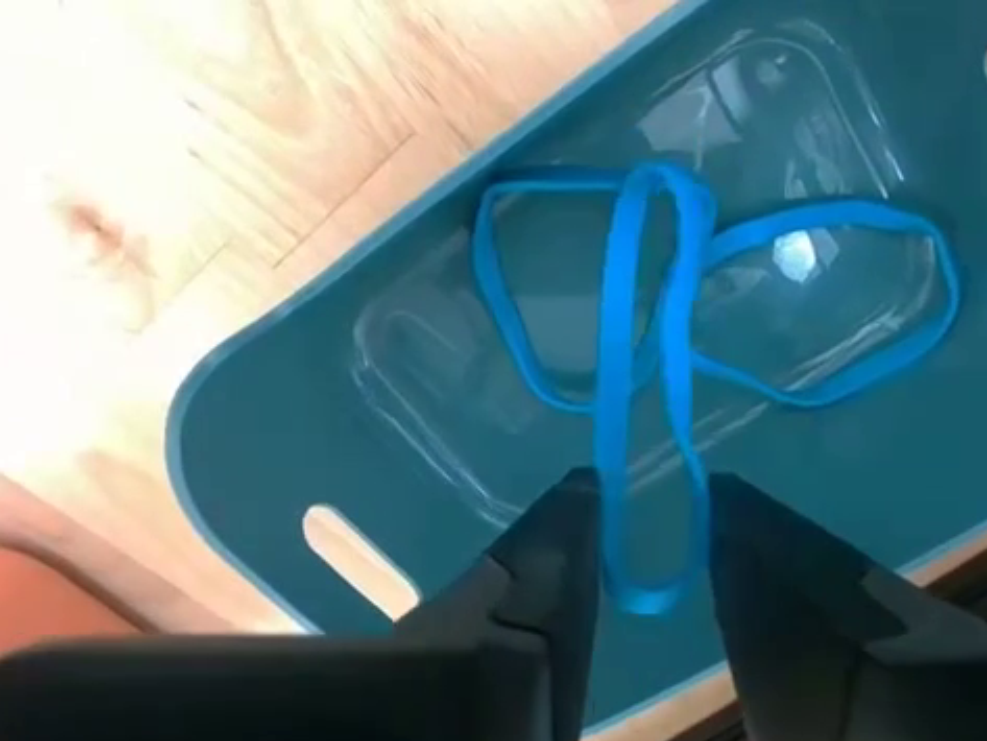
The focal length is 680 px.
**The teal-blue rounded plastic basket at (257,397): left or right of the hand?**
left

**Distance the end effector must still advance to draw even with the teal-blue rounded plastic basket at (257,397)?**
0.016 meters

